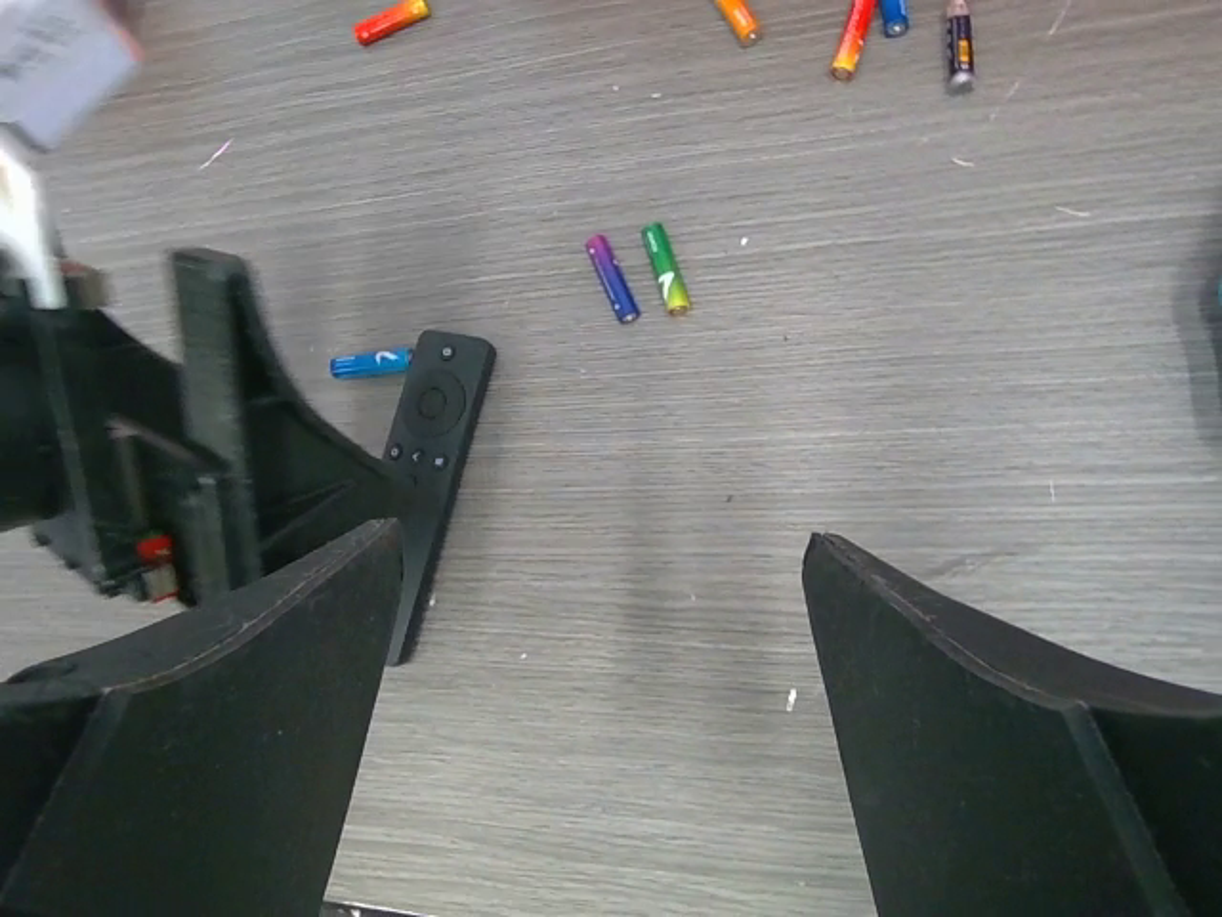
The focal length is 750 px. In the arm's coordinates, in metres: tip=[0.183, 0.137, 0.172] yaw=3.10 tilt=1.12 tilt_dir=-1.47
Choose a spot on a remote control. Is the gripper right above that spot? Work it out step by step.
Remote control: at (451, 363)
Where the gripper would land: (720, 590)
Error right in the picture ≈ -0.116 m
Error up in the picture ≈ 0.101 m
Picture right, in the arm's axes = (cos(yaw), sin(yaw)) = (cos(3.10), sin(3.10)) = (-0.999, 0.042)
Picture up, in the arm's axes = (-sin(yaw), cos(yaw)) = (-0.042, -0.999)
Move = error right × picture right + error up × picture up = -0.116 × (-0.999, 0.042) + 0.101 × (-0.042, -0.999) = (0.112, -0.106) m
New position = tip + move = (0.183, 0.137) + (0.112, -0.106) = (0.295, 0.031) m
Distance to move = √(0.112² + (-0.106)²) = 0.154 m
Lined up (within 0.02 m)? 0.154 ≥ 0.02, so no
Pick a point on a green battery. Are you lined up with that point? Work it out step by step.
Green battery: at (655, 237)
Where the gripper would land: (720, 590)
Error right in the picture ≈ -0.022 m
Error up in the picture ≈ 0.153 m
Picture right, in the arm's axes = (cos(yaw), sin(yaw)) = (cos(3.10), sin(3.10)) = (-0.999, 0.042)
Picture up, in the arm's axes = (-sin(yaw), cos(yaw)) = (-0.042, -0.999)
Move = error right × picture right + error up × picture up = -0.022 × (-0.999, 0.042) + 0.153 × (-0.042, -0.999) = (0.016, -0.154) m
New position = tip + move = (0.183, 0.137) + (0.016, -0.154) = (0.199, -0.017) m
Distance to move = √(0.016² + (-0.154)²) = 0.155 m
Lined up (within 0.02 m)? 0.155 ≥ 0.02, so no
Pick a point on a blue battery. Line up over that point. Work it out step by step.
Blue battery: at (384, 362)
Where the gripper would land: (720, 590)
Error right in the picture ≈ -0.153 m
Error up in the picture ≈ 0.107 m
Picture right, in the arm's axes = (cos(yaw), sin(yaw)) = (cos(3.10), sin(3.10)) = (-0.999, 0.042)
Picture up, in the arm's axes = (-sin(yaw), cos(yaw)) = (-0.042, -0.999)
Move = error right × picture right + error up × picture up = -0.153 × (-0.999, 0.042) + 0.107 × (-0.042, -0.999) = (0.148, -0.113) m
New position = tip + move = (0.183, 0.137) + (0.148, -0.113) = (0.331, 0.024) m
Distance to move = √(0.148² + (-0.113)²) = 0.186 m
Lined up already (within 0.02 m)? 0.186 ≥ 0.02, so no
